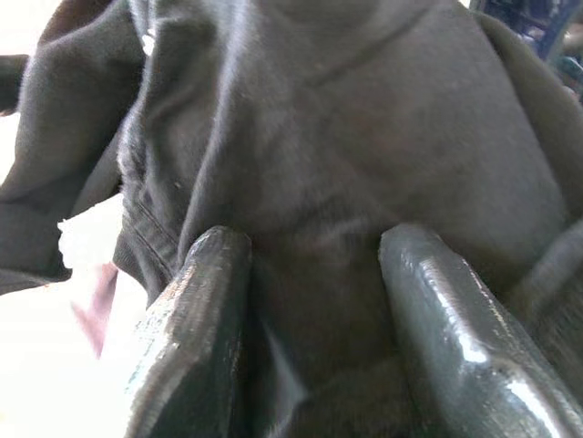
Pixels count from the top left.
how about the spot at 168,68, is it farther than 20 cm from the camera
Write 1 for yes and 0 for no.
0
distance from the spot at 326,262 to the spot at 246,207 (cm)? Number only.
2.6
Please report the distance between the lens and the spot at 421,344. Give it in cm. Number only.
6.9
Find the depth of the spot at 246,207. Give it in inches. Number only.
3.9
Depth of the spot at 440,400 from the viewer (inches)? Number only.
2.5
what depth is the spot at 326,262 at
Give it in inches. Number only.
3.7
